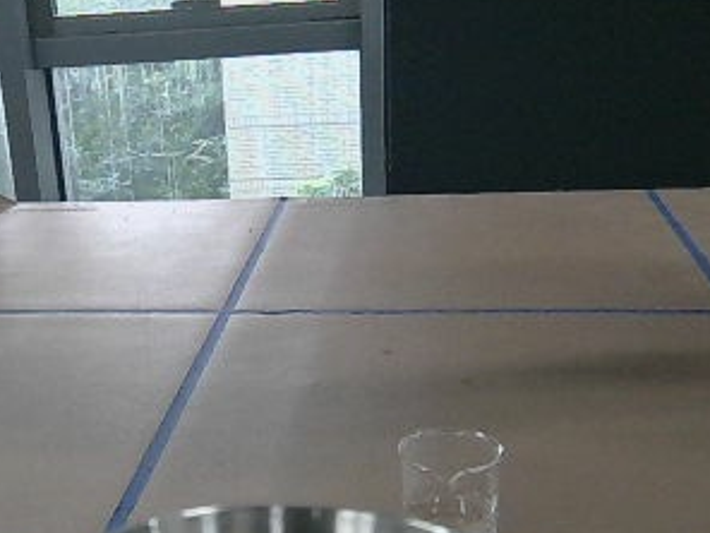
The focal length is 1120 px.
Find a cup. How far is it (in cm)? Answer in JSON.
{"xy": [466, 500], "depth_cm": 53.5}
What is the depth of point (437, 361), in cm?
80.5
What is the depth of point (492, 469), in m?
0.53
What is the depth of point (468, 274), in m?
0.98
